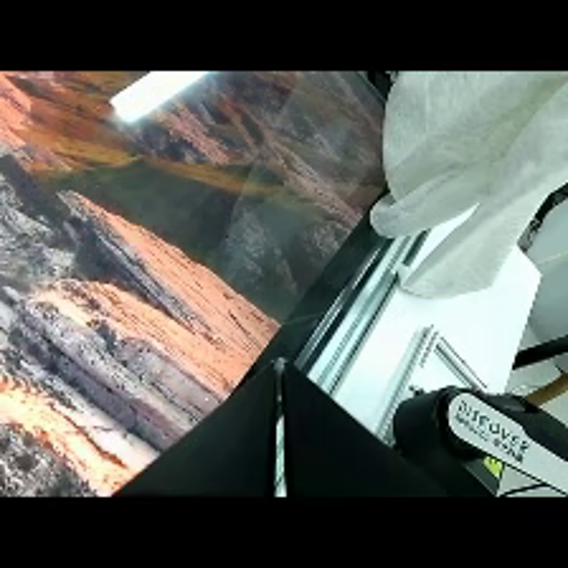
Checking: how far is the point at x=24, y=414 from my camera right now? 53.3cm.
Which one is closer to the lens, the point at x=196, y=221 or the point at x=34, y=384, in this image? The point at x=34, y=384.
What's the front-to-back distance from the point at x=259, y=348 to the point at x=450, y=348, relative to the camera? 18.3cm.
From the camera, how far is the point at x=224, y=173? 78.3cm.
